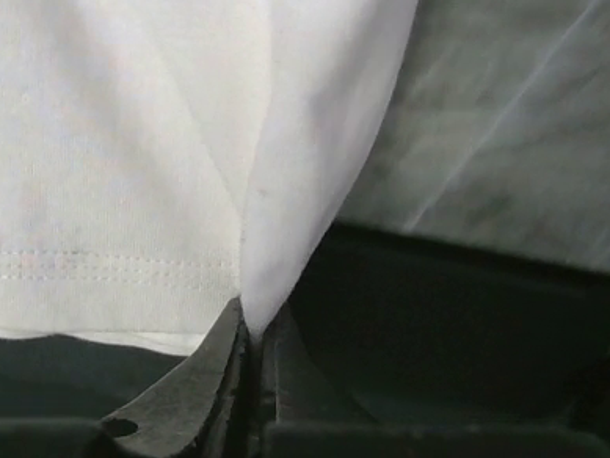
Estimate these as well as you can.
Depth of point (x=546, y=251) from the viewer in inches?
5.3

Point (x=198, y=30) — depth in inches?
4.7

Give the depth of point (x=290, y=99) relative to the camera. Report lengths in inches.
4.6

